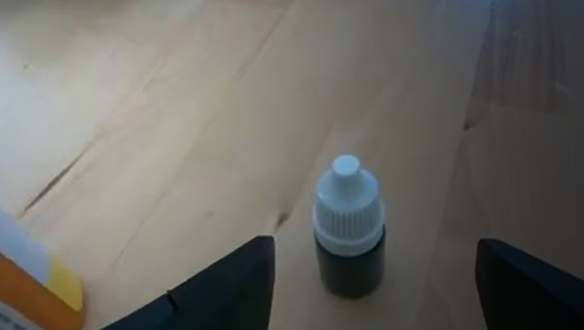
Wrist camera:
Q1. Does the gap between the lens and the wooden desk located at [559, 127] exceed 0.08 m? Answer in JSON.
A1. {"result": true}

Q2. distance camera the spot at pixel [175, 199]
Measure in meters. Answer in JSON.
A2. {"result_m": 0.166}

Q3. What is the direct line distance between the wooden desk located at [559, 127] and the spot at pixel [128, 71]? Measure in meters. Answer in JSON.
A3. {"result_m": 0.180}

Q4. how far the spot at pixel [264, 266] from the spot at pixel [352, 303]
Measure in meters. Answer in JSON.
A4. {"result_m": 0.050}

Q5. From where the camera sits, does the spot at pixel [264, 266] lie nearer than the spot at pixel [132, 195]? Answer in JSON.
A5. {"result": true}

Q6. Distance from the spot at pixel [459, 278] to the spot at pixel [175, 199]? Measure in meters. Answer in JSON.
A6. {"result_m": 0.097}

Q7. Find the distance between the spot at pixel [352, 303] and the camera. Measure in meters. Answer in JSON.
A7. {"result_m": 0.132}

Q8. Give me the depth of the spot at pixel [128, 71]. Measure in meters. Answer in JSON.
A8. {"result_m": 0.216}

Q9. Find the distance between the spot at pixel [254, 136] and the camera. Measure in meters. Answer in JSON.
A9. {"result_m": 0.180}

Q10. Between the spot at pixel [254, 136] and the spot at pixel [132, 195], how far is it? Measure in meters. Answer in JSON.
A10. {"result_m": 0.048}

